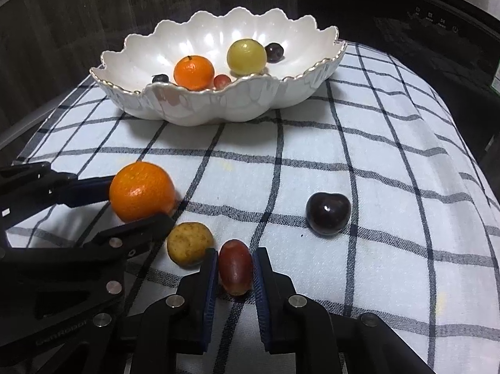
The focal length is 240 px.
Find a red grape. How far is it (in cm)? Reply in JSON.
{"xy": [235, 267], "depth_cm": 11.2}
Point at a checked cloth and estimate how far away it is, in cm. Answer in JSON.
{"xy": [369, 163], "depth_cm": 17.7}
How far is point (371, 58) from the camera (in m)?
0.302
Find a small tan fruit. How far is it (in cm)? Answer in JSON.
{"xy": [190, 244], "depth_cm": 12.8}
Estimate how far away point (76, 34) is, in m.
0.381
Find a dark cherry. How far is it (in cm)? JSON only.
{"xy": [328, 214], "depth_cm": 13.4}
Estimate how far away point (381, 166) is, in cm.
17.3
